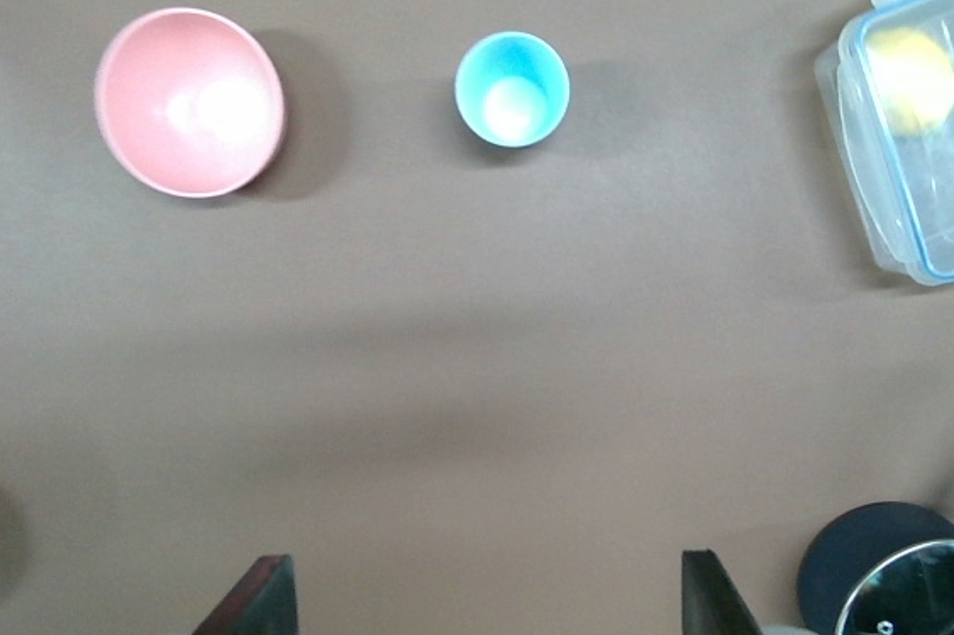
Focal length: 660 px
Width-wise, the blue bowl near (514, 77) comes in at 82 mm.
